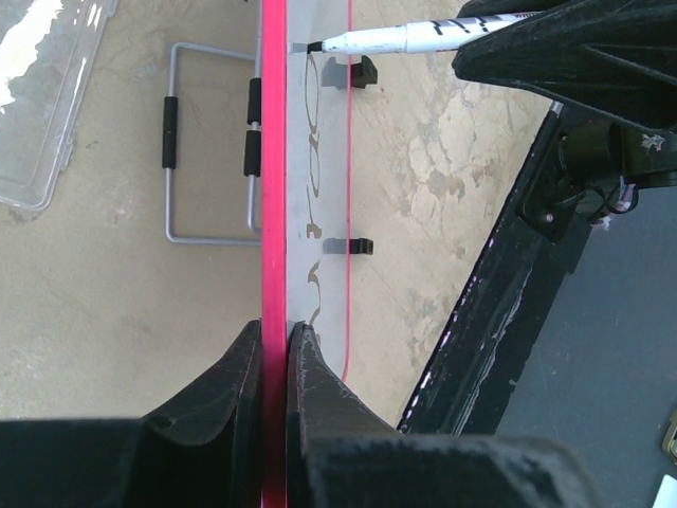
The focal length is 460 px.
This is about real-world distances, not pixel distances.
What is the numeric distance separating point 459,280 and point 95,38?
38.4 centimetres

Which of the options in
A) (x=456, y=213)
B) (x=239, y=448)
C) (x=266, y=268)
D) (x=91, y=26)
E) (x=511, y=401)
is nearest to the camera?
(x=239, y=448)

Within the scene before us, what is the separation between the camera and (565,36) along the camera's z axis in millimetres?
143

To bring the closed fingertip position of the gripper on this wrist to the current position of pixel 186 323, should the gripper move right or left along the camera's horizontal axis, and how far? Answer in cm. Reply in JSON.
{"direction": "left", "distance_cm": 10.0}

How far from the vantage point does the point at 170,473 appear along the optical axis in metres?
0.04

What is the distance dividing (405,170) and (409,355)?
0.18 meters

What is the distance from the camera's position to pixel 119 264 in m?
0.32

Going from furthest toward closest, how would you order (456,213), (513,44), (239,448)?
(456,213), (513,44), (239,448)

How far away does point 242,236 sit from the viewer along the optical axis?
1.202 feet

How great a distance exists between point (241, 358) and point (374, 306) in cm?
32.4

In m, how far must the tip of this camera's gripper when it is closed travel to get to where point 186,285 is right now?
0.22

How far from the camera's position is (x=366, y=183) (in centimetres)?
42.1

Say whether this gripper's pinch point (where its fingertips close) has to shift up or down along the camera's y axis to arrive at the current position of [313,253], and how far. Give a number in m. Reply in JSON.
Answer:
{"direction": "up", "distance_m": 0.026}

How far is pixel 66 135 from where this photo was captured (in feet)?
1.00

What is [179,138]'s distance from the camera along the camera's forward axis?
0.34 metres

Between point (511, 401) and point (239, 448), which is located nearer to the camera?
point (239, 448)

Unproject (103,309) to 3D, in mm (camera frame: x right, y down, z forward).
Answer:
(-172, 41, 318)

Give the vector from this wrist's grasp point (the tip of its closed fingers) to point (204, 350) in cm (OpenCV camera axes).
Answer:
(-8.8, 5.1, 20.7)

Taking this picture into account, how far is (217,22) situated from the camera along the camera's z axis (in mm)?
354

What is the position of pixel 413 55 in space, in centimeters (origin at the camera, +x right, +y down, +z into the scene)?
(7.0, -19.0, 44.2)

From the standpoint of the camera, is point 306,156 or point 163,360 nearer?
point 306,156

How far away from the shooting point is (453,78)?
46.5cm

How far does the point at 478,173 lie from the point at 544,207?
9.4 cm

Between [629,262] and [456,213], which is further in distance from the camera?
[629,262]

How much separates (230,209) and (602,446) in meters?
0.54

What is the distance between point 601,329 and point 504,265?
0.18m

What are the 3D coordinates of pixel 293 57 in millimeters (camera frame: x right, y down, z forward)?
(-13, -54, 125)
